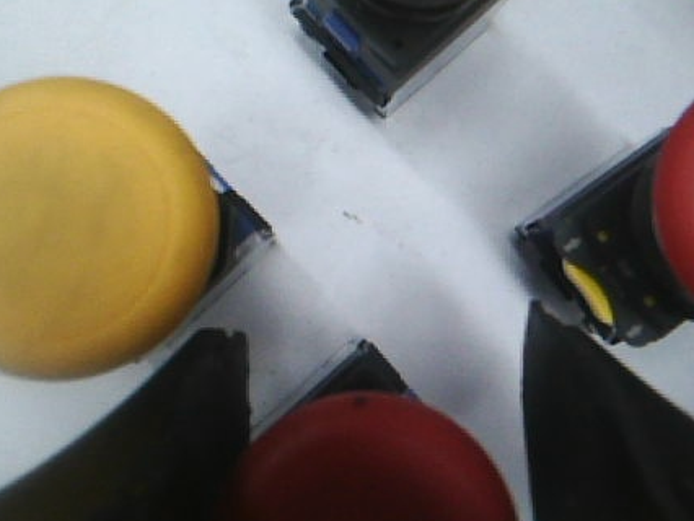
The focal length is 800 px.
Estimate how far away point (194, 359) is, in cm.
10.8
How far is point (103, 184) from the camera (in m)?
0.099
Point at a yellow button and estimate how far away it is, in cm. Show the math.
Position in the image: (62, 209)
Opposite edges: (61, 78), (61, 376)
Apparent size = 376 - 78 = 298 px
Real size ≈ 3.7 cm
Depth = focal length × real size / apparent size = 800 × 3.7 / 298 = 9.9 cm
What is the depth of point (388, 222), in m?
0.177
